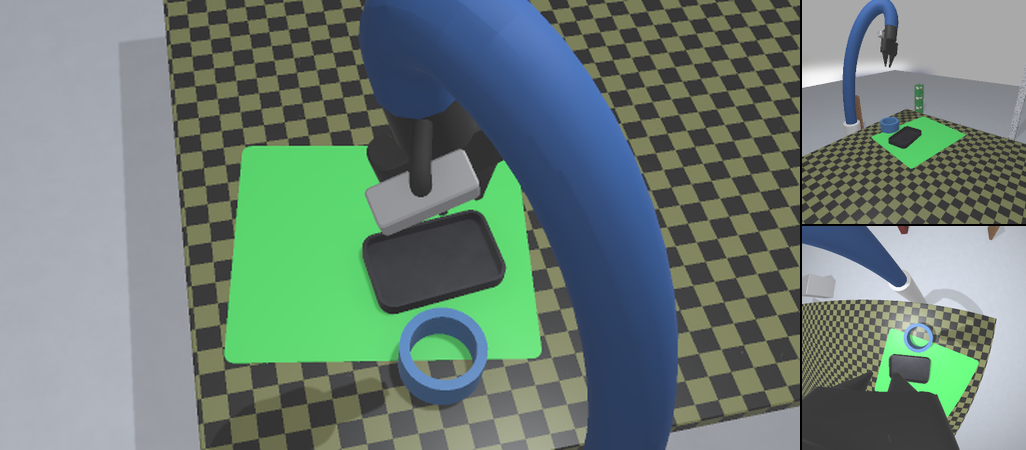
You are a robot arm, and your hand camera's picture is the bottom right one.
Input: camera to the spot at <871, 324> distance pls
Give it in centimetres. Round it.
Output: Depth: 50 centimetres.
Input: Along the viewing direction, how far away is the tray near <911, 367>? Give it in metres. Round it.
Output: About 0.48 metres from the camera.
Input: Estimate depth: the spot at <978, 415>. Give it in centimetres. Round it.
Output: 112 centimetres, roughly.
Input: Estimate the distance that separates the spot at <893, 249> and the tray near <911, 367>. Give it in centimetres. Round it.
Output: Straight line: 124 centimetres.
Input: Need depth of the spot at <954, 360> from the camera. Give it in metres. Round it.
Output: Roughly 0.45 metres.
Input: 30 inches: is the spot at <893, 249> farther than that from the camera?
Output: Yes.
